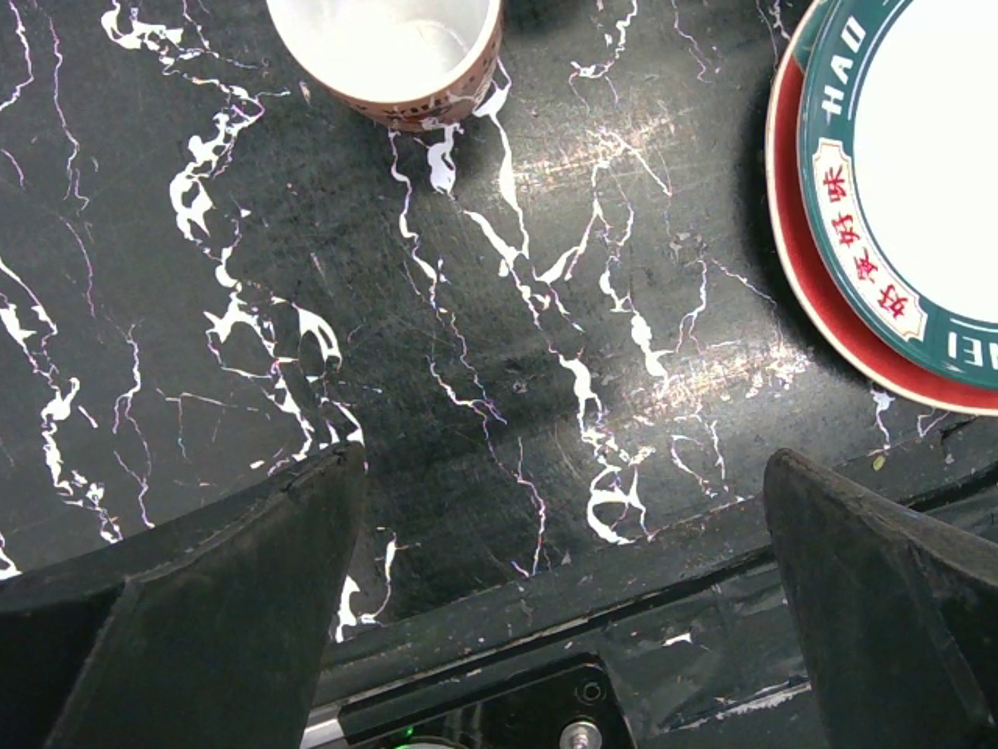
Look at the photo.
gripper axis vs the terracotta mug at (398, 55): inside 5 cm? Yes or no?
no
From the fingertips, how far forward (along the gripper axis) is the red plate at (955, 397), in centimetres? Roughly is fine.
around 9 cm
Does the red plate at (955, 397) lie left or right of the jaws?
right
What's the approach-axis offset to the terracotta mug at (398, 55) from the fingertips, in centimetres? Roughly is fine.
around 12 cm
